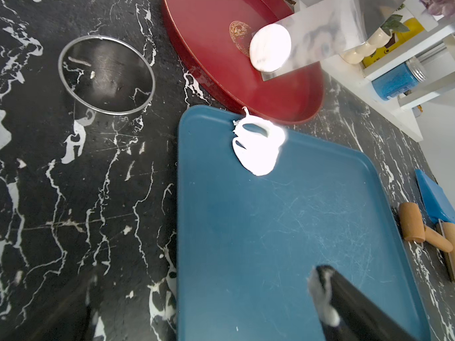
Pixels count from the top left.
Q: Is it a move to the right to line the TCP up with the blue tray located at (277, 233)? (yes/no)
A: Yes.
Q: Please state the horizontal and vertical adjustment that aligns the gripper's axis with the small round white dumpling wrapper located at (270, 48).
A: 8.9 centimetres to the right, then 6.8 centimetres up.
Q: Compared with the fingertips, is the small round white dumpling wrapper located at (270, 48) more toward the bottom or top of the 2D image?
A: Top.
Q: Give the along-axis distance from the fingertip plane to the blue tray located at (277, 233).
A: 11.8 centimetres.
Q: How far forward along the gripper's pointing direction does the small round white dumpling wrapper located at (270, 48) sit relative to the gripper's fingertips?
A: 29.2 centimetres.
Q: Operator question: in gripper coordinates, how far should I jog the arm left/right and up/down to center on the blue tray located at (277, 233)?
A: 7.4 centimetres to the right, then 9.7 centimetres down.
